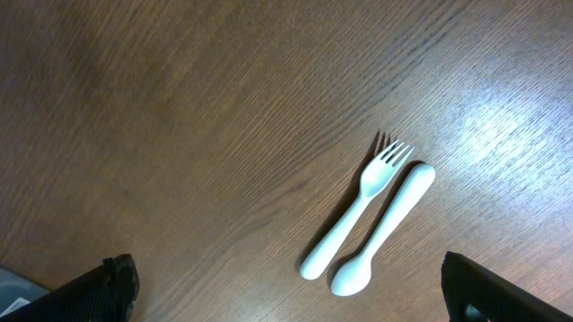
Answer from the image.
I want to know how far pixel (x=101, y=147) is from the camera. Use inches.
9.9 in
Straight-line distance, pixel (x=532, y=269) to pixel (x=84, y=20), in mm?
457 mm
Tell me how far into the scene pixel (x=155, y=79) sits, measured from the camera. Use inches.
9.2 in
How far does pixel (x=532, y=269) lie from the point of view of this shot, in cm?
30.0 cm
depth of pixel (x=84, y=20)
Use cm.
21.8 cm
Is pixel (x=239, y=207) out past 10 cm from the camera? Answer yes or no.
yes
